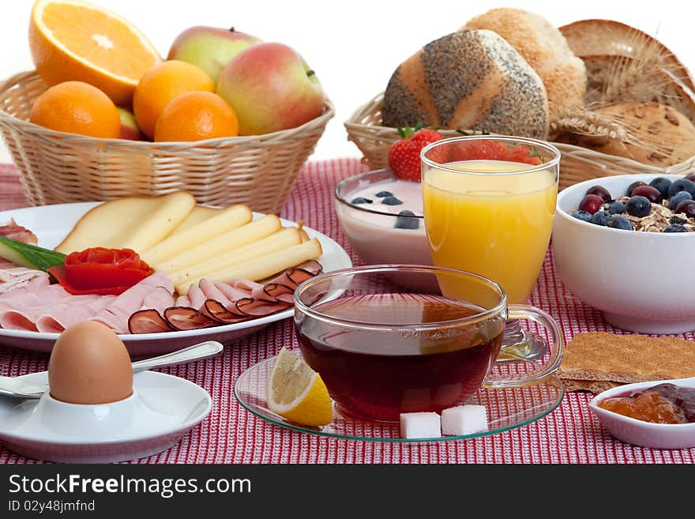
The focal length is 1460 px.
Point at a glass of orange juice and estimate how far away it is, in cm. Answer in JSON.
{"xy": [492, 216], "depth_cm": 77.5}
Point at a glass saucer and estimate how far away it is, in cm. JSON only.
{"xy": [350, 428], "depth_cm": 65.9}
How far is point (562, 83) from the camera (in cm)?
105.1
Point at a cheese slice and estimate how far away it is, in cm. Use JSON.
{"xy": [262, 265], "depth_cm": 83.7}
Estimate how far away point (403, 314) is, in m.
0.70
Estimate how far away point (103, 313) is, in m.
0.76
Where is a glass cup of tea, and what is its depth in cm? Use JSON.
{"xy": [410, 338], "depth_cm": 65.3}
